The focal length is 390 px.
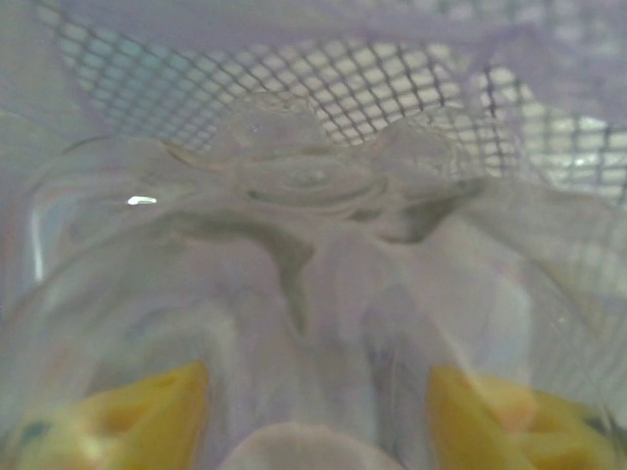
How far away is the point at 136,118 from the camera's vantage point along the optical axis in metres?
0.30

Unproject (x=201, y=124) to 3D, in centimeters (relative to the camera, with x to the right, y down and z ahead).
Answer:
(-8.4, -8.8, 30.4)

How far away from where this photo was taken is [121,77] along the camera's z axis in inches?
11.23

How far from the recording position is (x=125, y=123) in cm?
30.2

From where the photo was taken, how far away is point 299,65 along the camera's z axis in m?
0.32

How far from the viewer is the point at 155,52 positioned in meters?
0.29

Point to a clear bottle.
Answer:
(294, 235)

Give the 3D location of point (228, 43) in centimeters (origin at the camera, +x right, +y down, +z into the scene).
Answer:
(-6.5, -15.8, 31.3)

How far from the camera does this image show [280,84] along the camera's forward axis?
315mm

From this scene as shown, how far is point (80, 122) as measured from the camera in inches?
10.90

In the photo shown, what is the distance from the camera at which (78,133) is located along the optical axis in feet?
0.91
